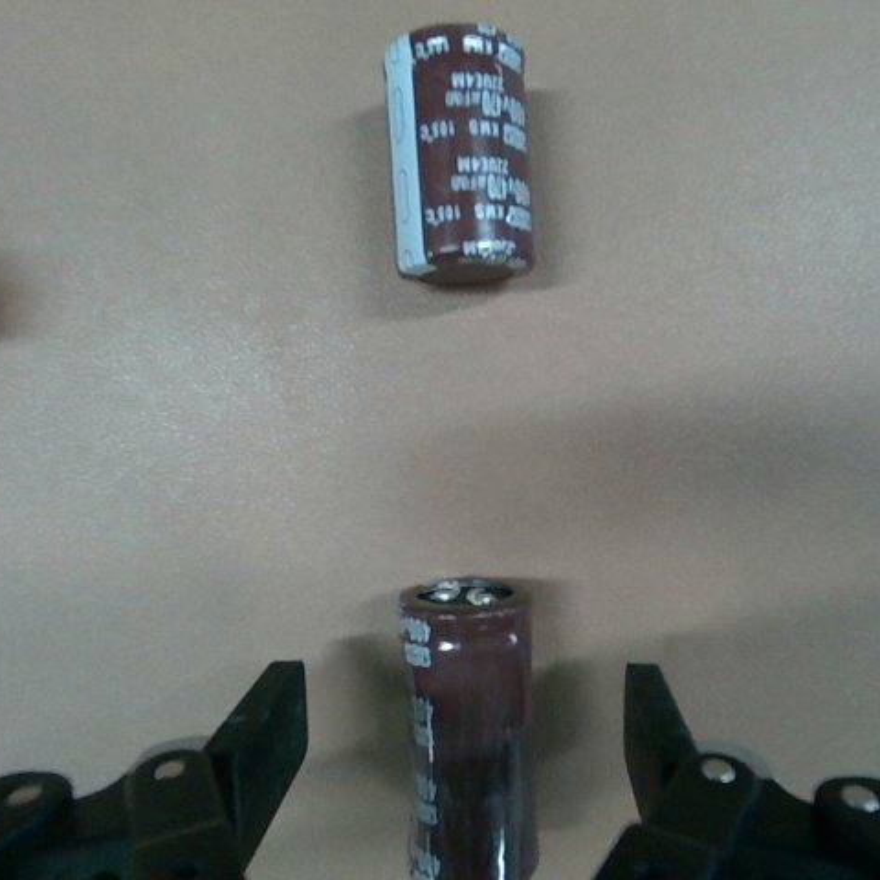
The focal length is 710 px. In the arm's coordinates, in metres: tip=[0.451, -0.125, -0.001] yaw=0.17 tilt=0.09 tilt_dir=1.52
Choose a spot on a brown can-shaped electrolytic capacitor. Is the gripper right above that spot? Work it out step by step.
Brown can-shaped electrolytic capacitor: pixel (466, 725)
Spot straight below the gripper: (463, 716)
Offset right in the picture ≈ 0.002 m
Offset up in the picture ≈ 0.006 m
Picture right, in the arm's axes = (cos(yaw), sin(yaw)) = (cos(0.17), sin(0.17)) = (0.986, 0.169)
Picture up, in the arm's axes = (-sin(yaw), cos(yaw)) = (-0.169, 0.986)
Move = offset right × picture right + offset up × picture up = 0.002 × (0.986, 0.169) + 0.006 × (-0.169, 0.986) = (0.001, 0.006) m
New position = tip + move = (0.451, -0.125) + (0.001, 0.006) = (0.452, -0.119) m
Length of the move = √(0.001² + 0.006²) = 0.006 m
Lined up (within 0.02 m)? 0.006 < 0.02, so yes
